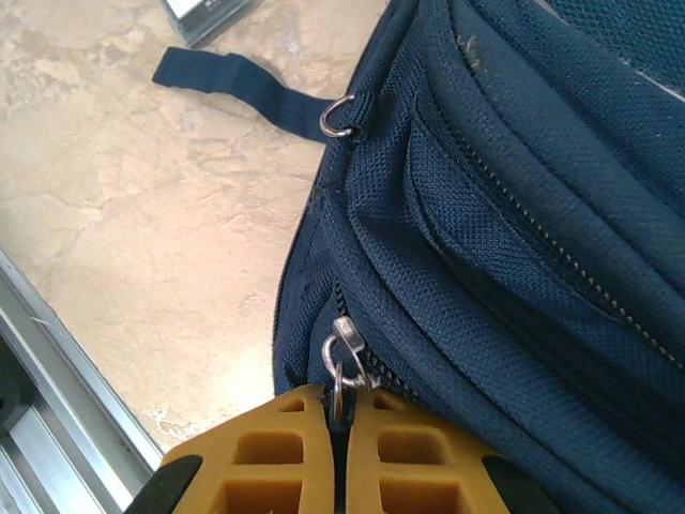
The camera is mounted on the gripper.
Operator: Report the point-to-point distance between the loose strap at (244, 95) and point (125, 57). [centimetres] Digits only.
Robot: 10.2
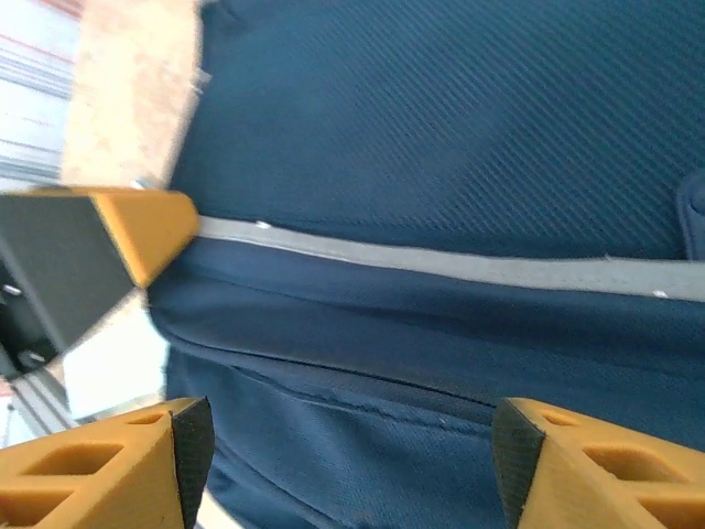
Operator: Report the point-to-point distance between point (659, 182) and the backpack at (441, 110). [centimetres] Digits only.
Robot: 6.9
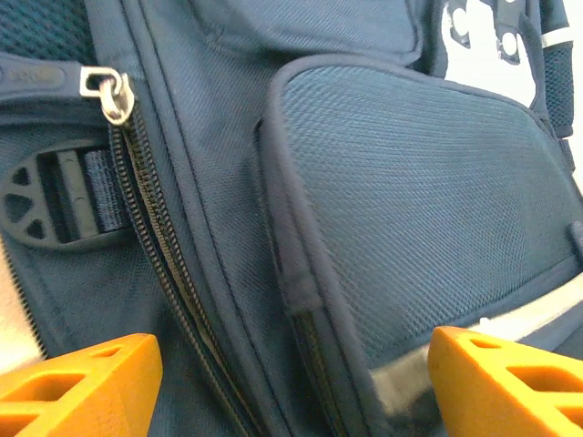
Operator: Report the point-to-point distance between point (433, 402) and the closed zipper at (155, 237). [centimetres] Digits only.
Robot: 9.0
